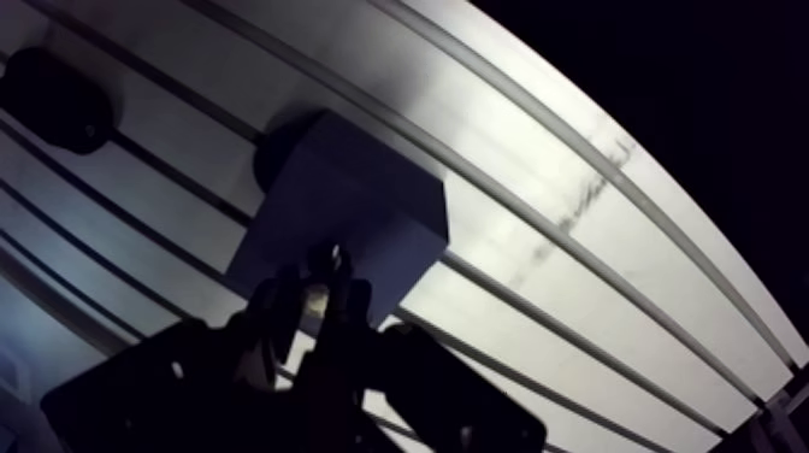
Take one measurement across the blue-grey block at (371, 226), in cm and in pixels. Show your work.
Real size ≈ 7.6 cm
Endpoints: (266, 199), (445, 246)
Size in pixels = √((445 - 266)² + (246 - 199)²) = 185 px
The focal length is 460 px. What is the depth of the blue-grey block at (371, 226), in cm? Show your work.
Distance = focal length × real size / size in pixels = 460 × 7.6 / 185 = 18.9 cm
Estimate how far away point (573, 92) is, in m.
0.223
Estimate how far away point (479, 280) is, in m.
0.286
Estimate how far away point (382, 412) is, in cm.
33.7
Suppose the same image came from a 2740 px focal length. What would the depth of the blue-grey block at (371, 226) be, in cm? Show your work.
Distance = focal length × real size / size in pixels = 2740 × 7.6 / 185 = 112.6 cm
